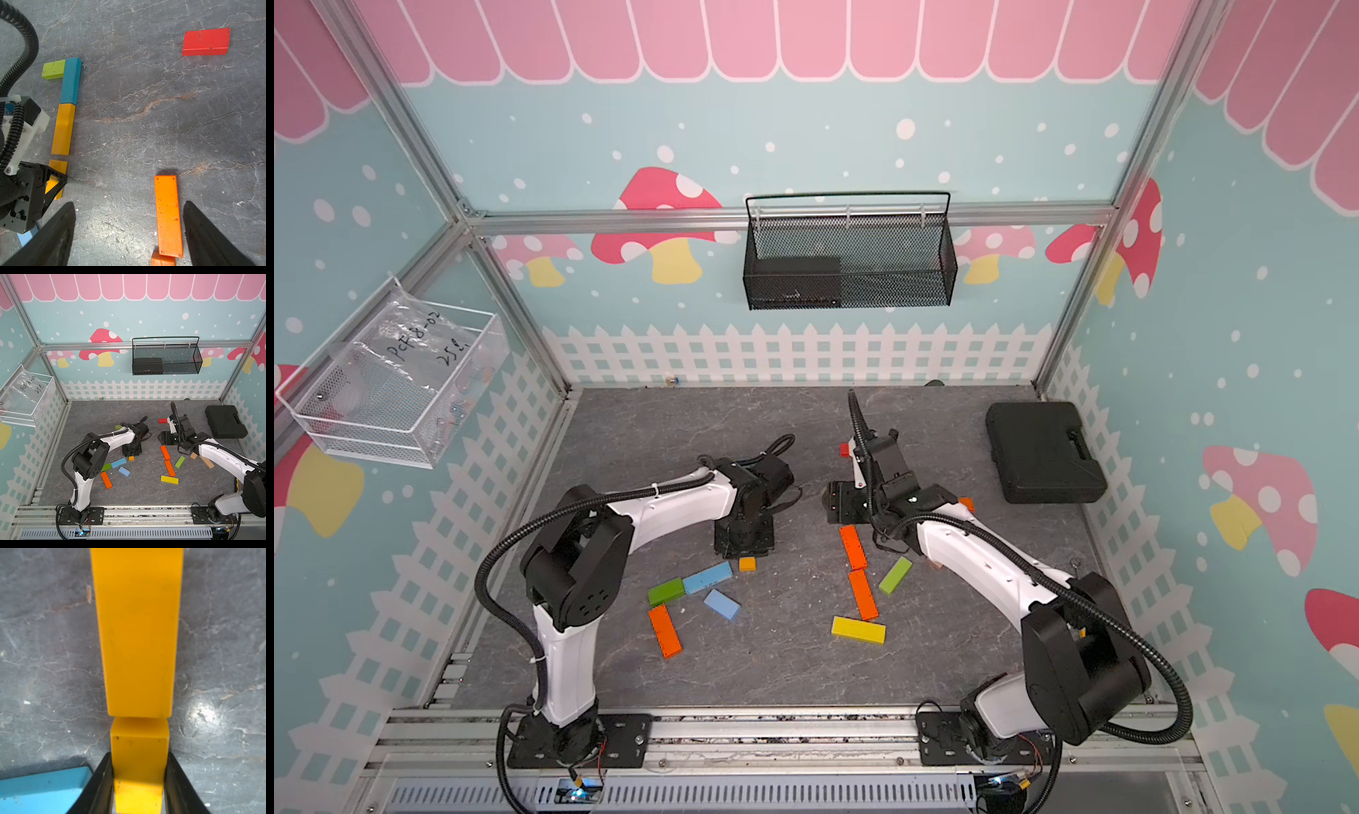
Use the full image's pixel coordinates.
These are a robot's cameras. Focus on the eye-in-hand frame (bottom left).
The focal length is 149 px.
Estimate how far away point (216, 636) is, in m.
0.07
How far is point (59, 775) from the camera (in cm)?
10.2
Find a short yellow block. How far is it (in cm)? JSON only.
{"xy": [139, 755], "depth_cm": 7.7}
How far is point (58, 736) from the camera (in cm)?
9.6
